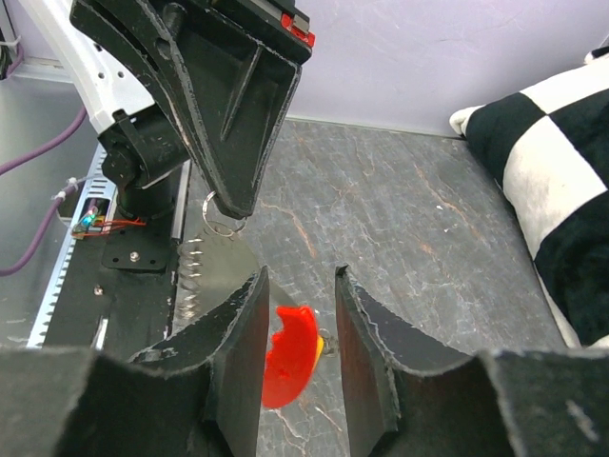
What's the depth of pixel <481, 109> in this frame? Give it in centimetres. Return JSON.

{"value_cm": 70.8}

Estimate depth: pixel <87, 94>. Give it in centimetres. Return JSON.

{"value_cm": 39.9}

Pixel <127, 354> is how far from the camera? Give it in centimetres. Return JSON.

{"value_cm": 40.5}

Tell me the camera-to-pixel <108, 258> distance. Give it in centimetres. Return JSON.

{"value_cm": 46.1}

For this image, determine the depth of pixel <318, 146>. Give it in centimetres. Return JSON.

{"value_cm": 68.5}

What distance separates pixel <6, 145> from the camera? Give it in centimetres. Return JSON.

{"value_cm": 54.6}

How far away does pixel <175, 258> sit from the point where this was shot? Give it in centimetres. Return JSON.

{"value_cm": 48.7}

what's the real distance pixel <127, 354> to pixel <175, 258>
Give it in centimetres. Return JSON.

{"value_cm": 12.3}

